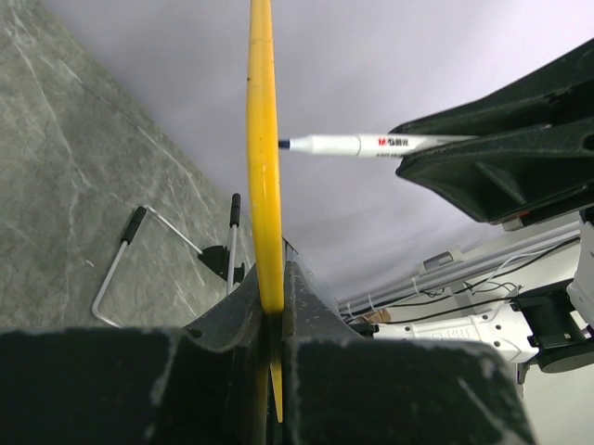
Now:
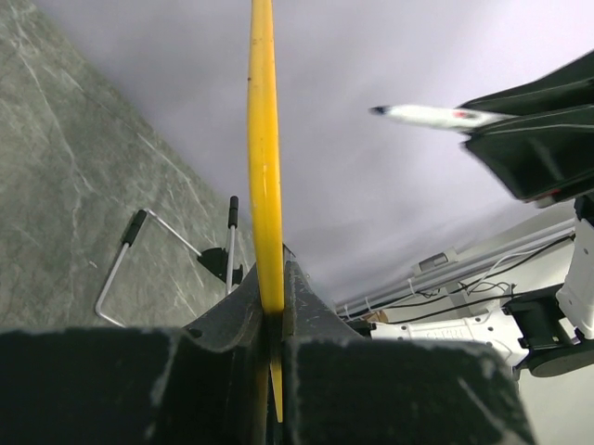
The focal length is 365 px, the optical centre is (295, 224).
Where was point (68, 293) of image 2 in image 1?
[63, 293]
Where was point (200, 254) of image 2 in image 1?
[200, 252]
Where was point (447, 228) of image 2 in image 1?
[453, 227]
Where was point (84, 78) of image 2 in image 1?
[83, 69]
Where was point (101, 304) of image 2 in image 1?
[98, 304]
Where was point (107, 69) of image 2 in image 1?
[107, 59]
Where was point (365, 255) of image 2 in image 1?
[369, 253]
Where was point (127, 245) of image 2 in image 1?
[126, 243]
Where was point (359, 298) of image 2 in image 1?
[362, 297]
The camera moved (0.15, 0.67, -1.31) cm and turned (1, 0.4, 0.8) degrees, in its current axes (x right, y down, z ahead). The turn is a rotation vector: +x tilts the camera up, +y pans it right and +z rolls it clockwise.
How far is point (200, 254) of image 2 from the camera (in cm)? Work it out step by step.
Match in image 1: (200, 252)
Lens distortion: small
Corrected for the turn = (200, 252) rotated by (-1, -0.4, -0.8) degrees = (198, 260)
Disparity in y = 260 - 254 = 6 px, too small to triangulate
Depth by eye ≈ 49.6 cm
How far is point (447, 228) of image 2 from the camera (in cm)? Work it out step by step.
Match in image 1: (453, 227)
Lens distortion: small
Corrected for the turn = (453, 227) rotated by (-1, -0.4, -0.8) degrees = (450, 231)
Disparity in x = 450 - 447 = 3 px, too small to triangulate
Depth by eye ≈ 76.9 cm
